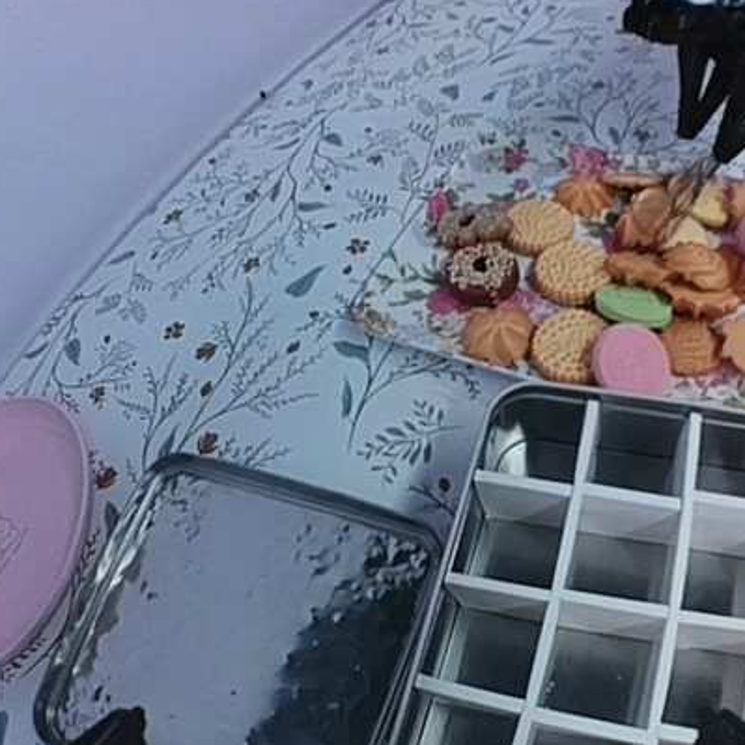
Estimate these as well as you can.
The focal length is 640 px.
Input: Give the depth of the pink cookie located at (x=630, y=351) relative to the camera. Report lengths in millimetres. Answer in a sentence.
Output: The distance between the lens and the pink cookie located at (x=630, y=351) is 313 millimetres.
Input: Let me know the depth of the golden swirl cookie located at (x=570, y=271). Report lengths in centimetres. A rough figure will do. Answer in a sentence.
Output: The golden swirl cookie located at (x=570, y=271) has a depth from the camera of 36 centimetres.
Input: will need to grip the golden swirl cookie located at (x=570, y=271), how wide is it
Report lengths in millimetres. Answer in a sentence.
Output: The physical width of the golden swirl cookie located at (x=570, y=271) comes out to 42 millimetres.
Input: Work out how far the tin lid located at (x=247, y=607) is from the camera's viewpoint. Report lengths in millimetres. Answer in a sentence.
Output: The camera sees the tin lid located at (x=247, y=607) at a depth of 302 millimetres.
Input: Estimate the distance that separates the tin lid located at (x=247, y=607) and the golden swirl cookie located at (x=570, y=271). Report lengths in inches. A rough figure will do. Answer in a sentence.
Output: In the real scene, the tin lid located at (x=247, y=607) and the golden swirl cookie located at (x=570, y=271) are separated by 10 inches, point to point.
